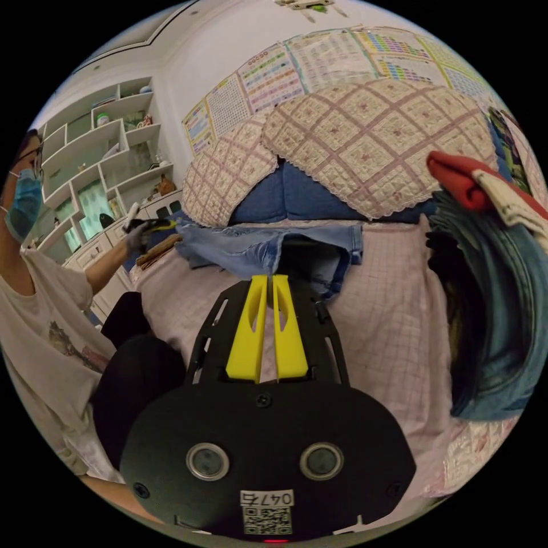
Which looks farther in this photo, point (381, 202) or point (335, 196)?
point (335, 196)

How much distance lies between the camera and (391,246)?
40.9 centimetres

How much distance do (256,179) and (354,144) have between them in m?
0.54

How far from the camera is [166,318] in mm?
434

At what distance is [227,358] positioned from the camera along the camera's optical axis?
0.208 feet

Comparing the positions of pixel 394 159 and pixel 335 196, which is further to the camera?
pixel 335 196

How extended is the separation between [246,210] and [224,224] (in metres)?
0.23

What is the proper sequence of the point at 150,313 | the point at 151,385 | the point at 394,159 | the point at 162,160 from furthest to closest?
1. the point at 162,160
2. the point at 150,313
3. the point at 394,159
4. the point at 151,385

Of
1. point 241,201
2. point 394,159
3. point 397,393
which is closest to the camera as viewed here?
point 397,393

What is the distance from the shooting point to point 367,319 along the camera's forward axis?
0.864 feet

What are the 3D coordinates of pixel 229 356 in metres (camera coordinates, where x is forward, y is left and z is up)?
(0.064, 0.021, -0.035)

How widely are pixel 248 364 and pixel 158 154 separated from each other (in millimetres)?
2928

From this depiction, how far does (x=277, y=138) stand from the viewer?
2.169 ft

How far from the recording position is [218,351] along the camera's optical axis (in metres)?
0.07

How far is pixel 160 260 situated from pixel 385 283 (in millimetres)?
1255

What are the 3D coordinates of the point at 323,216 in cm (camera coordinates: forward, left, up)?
(68.4, -21.1, 28.0)

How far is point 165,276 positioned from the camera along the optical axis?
702 mm

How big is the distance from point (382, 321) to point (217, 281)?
18.52 inches

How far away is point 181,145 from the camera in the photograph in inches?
58.86

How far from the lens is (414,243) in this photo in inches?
14.92

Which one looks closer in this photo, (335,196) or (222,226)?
(335,196)

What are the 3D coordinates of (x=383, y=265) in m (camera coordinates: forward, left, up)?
(0.361, -0.275, 0.030)

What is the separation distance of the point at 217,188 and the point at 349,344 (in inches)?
45.13
